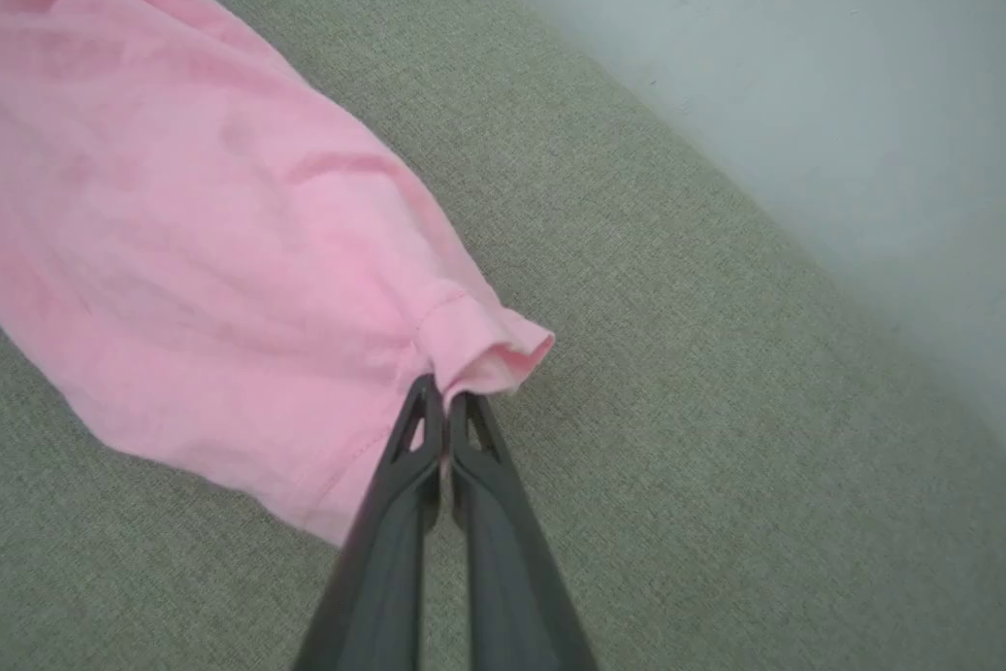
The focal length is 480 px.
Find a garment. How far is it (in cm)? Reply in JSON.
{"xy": [179, 223], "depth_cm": 14.4}
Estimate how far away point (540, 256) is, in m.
0.24
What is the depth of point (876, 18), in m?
0.25
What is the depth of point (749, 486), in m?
0.22
